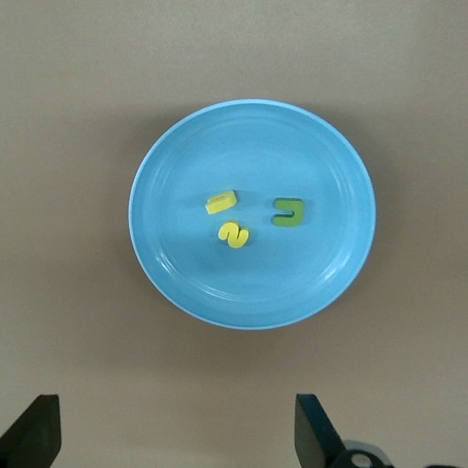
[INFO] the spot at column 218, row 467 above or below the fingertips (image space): below
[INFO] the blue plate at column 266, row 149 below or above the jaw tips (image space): above
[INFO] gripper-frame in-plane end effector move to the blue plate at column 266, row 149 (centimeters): 5.9 right, 12.9 up
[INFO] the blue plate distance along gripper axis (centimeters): 16.2
